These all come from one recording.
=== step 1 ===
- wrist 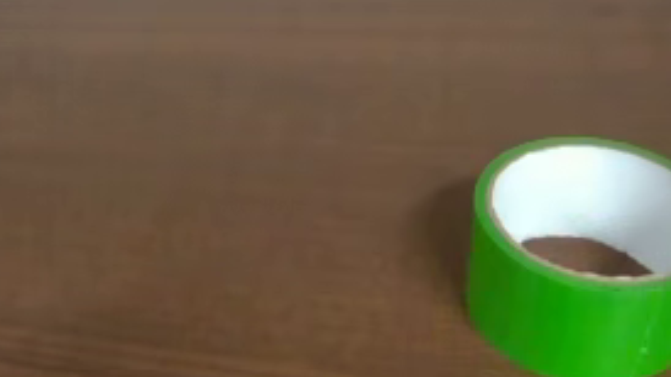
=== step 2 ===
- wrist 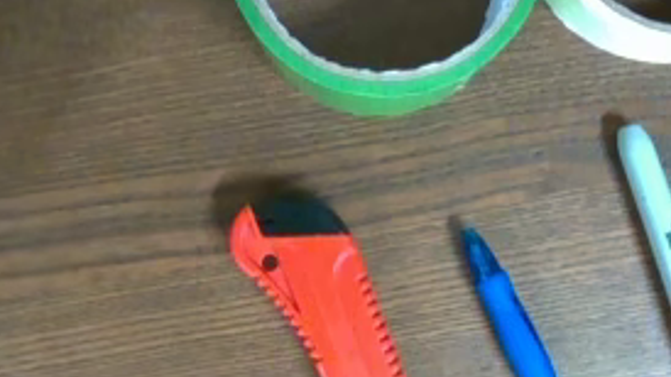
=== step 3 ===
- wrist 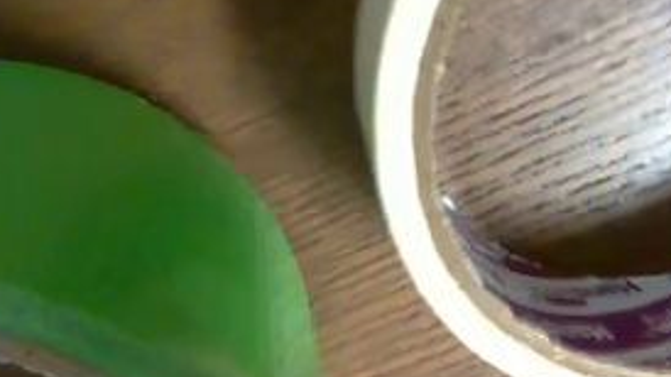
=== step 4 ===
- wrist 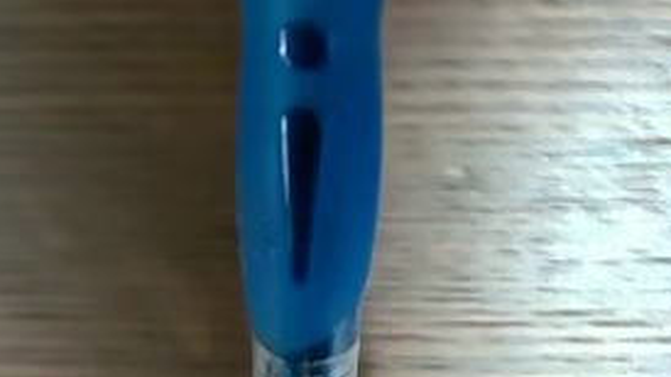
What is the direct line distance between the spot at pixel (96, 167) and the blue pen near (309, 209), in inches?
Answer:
It comes to 0.8 inches.
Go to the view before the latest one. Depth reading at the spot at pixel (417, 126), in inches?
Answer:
The camera is 3.5 inches from the spot at pixel (417, 126).
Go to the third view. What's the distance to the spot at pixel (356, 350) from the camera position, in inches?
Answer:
The depth is 5.3 inches.
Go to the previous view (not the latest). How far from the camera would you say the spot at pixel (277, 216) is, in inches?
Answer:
Roughly 4.8 inches.
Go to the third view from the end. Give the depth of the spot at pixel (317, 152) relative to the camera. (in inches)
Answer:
Close to 10.5 inches.
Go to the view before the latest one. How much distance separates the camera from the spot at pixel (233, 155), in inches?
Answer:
About 4.6 inches from the camera.
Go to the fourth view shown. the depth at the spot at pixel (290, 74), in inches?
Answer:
The camera is 2.5 inches from the spot at pixel (290, 74).
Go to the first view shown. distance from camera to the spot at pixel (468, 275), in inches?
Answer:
That's 12.5 inches.
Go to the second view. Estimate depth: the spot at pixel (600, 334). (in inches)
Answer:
10.4 inches, roughly.
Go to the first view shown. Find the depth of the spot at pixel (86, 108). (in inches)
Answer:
The camera is 18.1 inches from the spot at pixel (86, 108).
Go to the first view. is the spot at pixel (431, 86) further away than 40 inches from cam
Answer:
No.
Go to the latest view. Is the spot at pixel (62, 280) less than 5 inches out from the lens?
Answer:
Yes.
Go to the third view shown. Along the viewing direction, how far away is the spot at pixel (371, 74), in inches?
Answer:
Roughly 3.7 inches.
